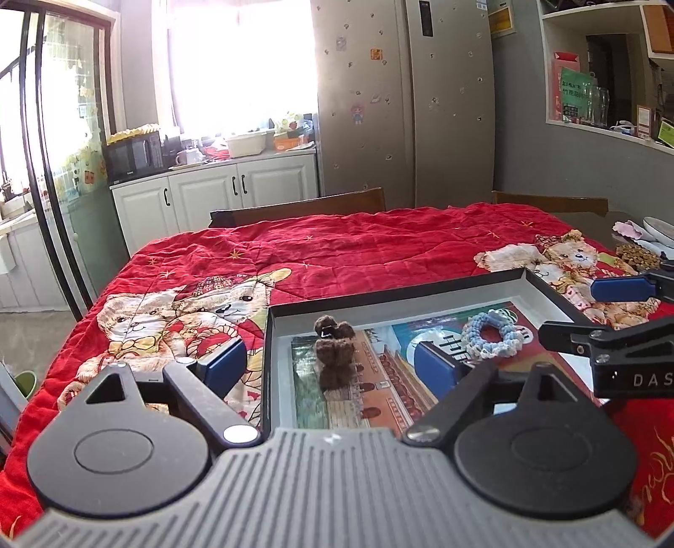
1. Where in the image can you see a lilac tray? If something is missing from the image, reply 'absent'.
absent
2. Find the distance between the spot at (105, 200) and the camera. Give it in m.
1.69 meters
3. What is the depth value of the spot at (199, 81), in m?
1.80 meters
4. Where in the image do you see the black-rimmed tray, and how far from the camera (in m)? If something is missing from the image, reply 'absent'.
(398, 293), 0.33 meters
